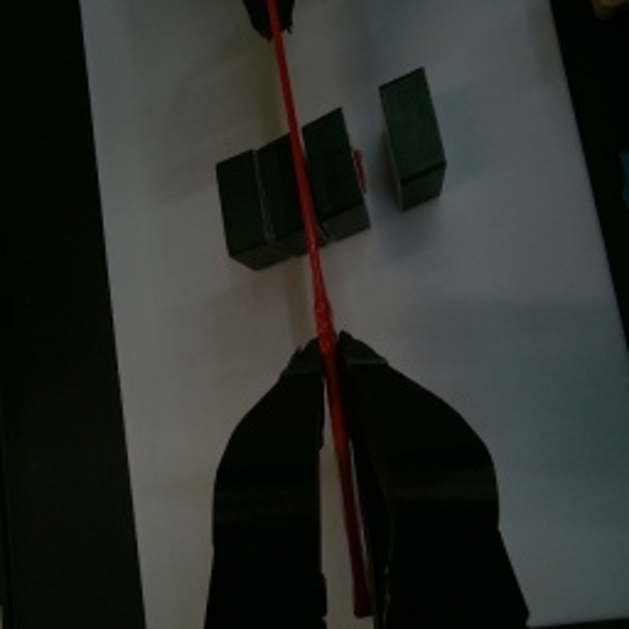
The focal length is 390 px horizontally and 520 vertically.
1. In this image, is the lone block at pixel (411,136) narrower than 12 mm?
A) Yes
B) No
B
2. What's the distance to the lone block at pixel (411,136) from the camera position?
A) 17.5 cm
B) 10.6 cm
A
